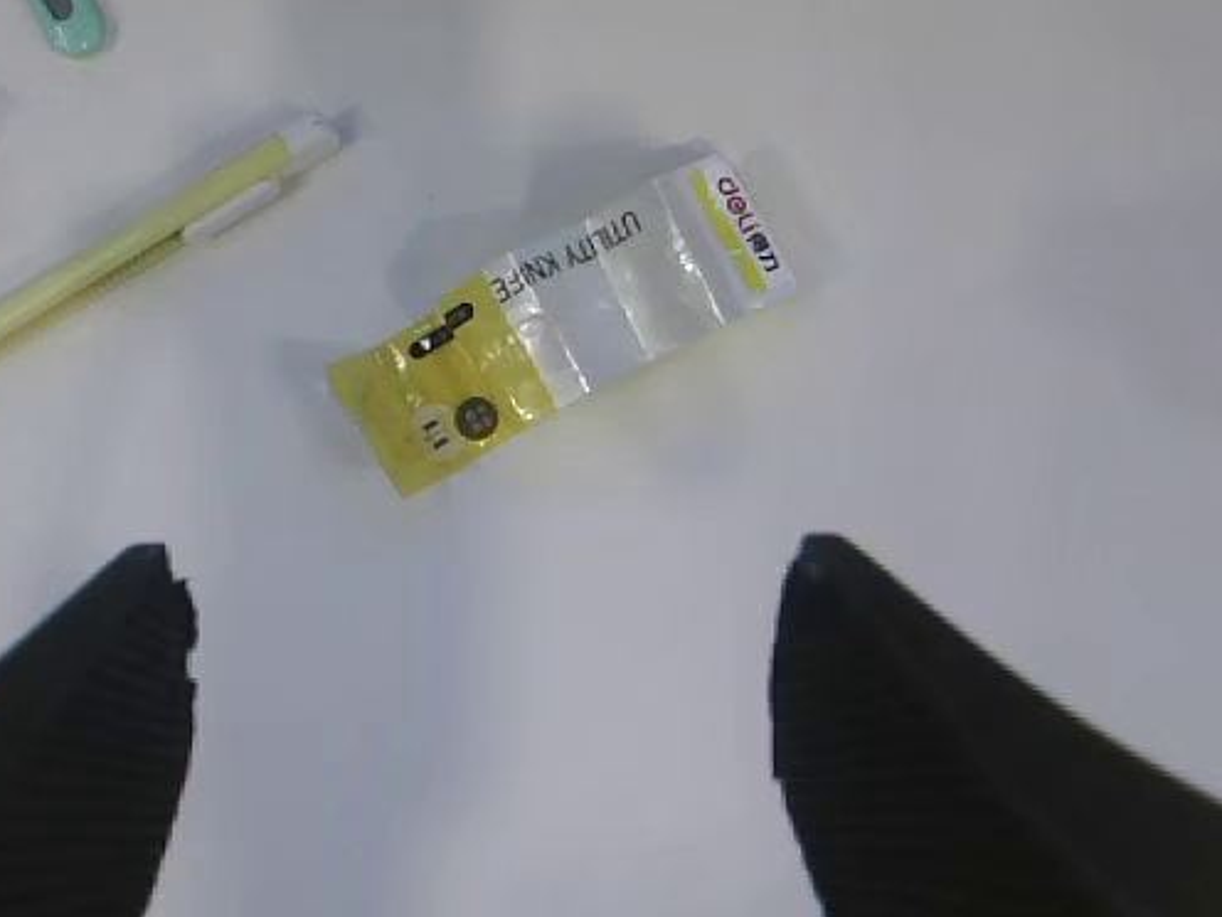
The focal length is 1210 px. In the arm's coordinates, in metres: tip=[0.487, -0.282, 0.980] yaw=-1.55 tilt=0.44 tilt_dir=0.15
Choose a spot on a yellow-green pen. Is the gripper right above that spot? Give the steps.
Yellow-green pen: at (242, 183)
Spot straight below the gripper: (507, 426)
Gap right in the picture ≈ -0.068 m
Gap up in the picture ≈ 0.063 m
Picture right, in the arm's axes = (cos(yaw), sin(yaw)) = (cos(-1.55), sin(-1.55)) = (0.021, -1.000)
Picture up, in the arm's axes = (-sin(yaw), cos(yaw)) = (1.000, 0.021)
Move = gap right × picture right + gap up × picture up = -0.068 × (0.021, -1.000) + 0.063 × (1.000, 0.021) = (0.062, 0.069) m
Goal = tip + move = (0.487, -0.282) + (0.062, 0.069) = (0.549, -0.213) m
Distance to move = √(0.062² + 0.069²) = 0.093 m
Lined up (within 0.02 m)? 0.093 ≥ 0.02, so no
